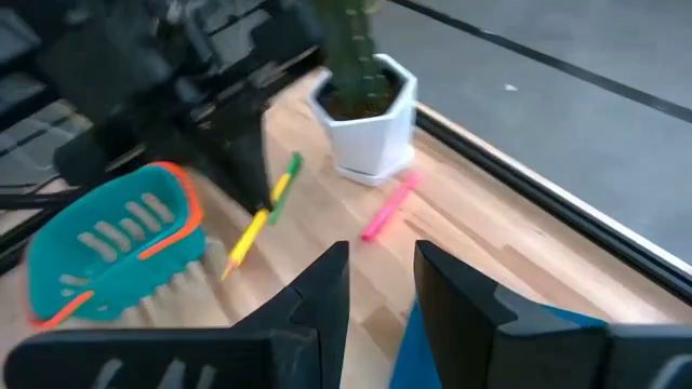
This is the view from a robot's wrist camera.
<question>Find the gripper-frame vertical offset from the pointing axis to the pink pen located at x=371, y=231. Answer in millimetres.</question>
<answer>It's 161 mm down in the gripper's frame.</answer>
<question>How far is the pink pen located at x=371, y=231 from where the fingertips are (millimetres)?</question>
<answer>approx 375 mm</answer>
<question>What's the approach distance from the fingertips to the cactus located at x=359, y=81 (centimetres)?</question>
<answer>Around 35.1 cm forward.</answer>
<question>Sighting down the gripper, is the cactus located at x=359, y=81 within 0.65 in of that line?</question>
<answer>No.</answer>
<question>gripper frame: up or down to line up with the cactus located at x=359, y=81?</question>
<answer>Move up.</answer>
